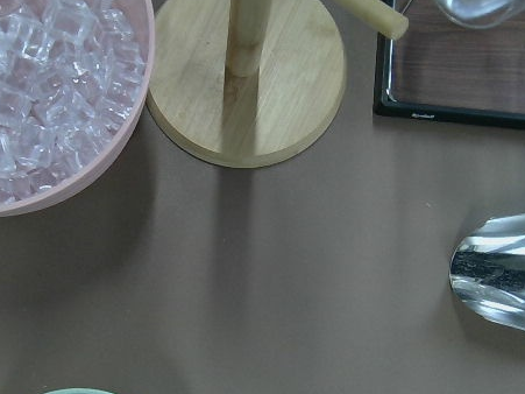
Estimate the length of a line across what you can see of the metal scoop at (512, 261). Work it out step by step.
Actual span ≈ 7.7 cm
Opposite edges: (512, 216), (512, 328)
Apparent span = 328 − 216 = 112 px
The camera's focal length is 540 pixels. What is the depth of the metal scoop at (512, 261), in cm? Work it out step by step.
Depth = focal length × actual span / apparent span = 540 × 7.7 / 112 = 37.1 cm
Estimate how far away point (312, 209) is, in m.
0.39
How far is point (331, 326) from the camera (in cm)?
38.2
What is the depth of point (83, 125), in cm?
32.3
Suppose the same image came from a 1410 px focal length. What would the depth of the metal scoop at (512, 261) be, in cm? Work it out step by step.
Depth = focal length × actual span / apparent span = 1410 × 7.7 / 112 = 96.9 cm
